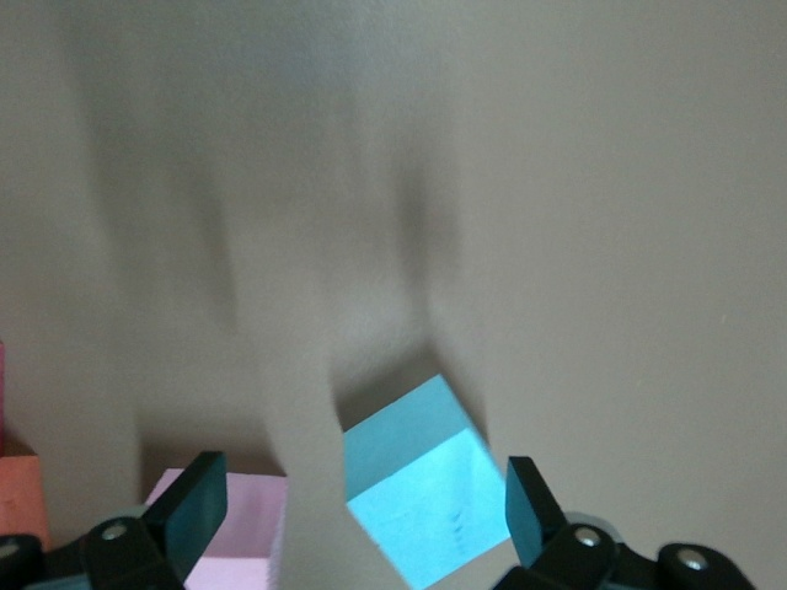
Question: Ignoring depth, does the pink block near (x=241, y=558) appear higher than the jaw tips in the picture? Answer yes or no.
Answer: No.

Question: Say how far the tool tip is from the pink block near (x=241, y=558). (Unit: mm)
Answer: It measures 80mm.

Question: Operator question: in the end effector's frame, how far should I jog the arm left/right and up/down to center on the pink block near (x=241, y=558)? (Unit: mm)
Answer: Go 55mm left and 49mm down.

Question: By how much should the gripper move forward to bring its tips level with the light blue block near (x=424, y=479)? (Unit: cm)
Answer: 3.3cm ahead.

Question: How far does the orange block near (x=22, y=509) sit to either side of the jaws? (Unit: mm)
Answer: It's 171mm left.

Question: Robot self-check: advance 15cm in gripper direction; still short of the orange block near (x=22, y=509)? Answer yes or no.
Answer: No.

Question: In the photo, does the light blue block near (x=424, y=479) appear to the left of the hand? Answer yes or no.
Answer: No.

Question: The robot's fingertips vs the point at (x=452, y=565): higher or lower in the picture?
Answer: The robot's fingertips are higher in the picture.

